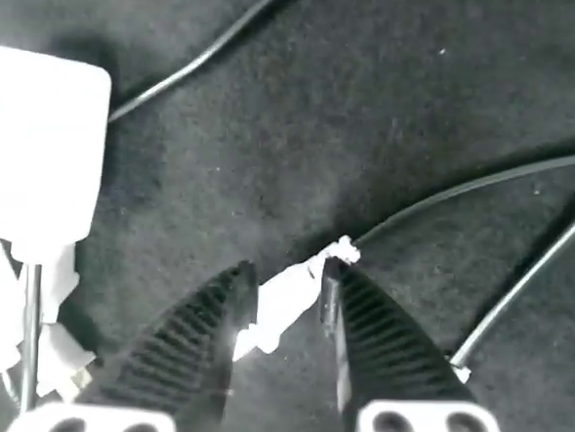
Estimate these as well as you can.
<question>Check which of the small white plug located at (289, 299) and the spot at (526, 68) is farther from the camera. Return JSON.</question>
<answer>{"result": "small white plug located at (289, 299)"}</answer>
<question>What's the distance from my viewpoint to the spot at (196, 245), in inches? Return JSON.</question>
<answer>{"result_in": 5.6}</answer>
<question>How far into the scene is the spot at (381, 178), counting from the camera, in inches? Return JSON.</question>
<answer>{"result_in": 4.7}</answer>
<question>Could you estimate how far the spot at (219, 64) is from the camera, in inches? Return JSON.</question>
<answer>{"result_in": 4.6}</answer>
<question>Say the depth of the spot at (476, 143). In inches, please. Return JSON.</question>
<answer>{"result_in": 4.3}</answer>
